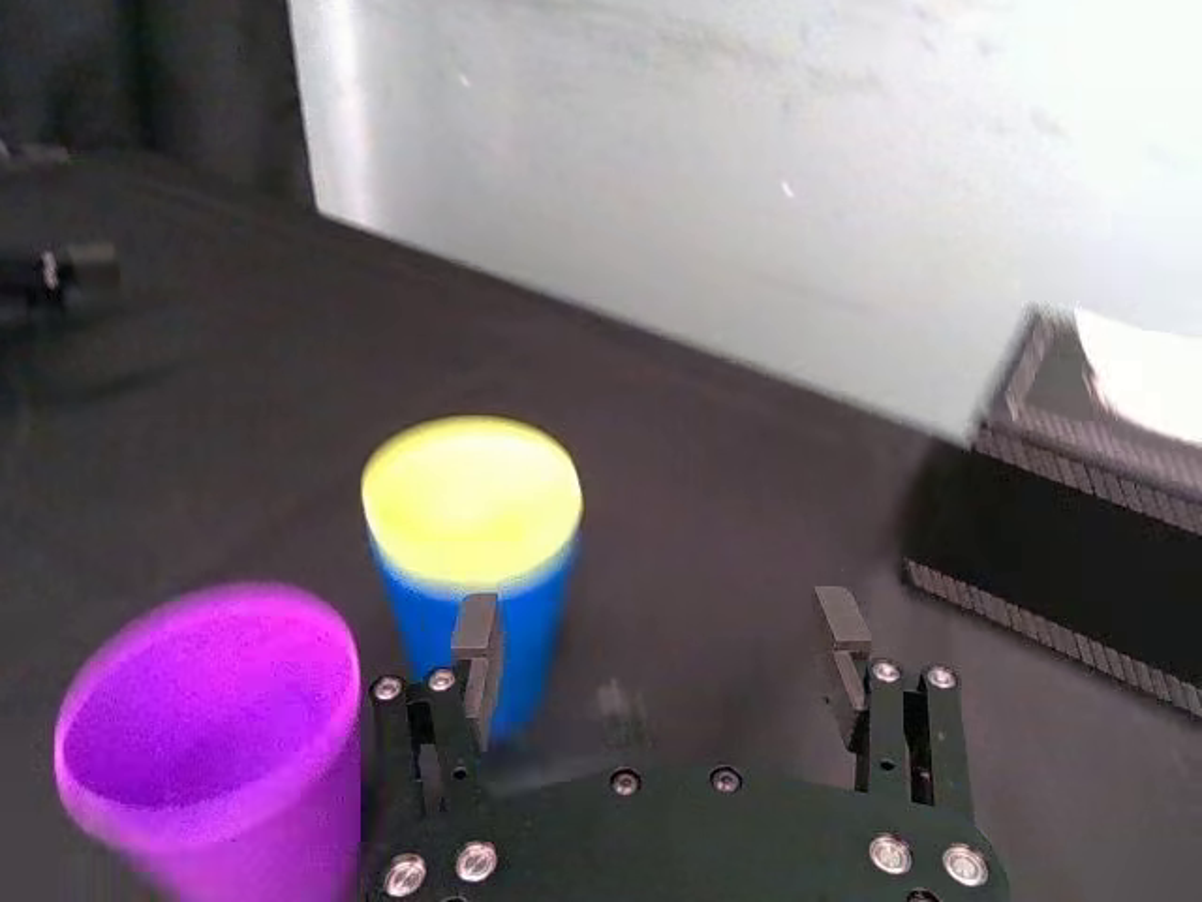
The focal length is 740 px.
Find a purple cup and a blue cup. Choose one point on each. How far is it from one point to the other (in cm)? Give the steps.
Purple cup: pixel (207, 731), depth ≈ 20.7 cm
Blue cup: pixel (474, 506), depth ≈ 22.9 cm
Gap across the image ≈ 9.5 cm
Depth gap = 22.9 − 20.7 = 2.2 cm
Straight-line distance = √(gap across the image² + depth gap²) = √(9.5² + 2.2²) = 9.8 cm
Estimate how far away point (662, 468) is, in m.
0.393
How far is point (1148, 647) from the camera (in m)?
0.282
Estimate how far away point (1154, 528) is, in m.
0.260
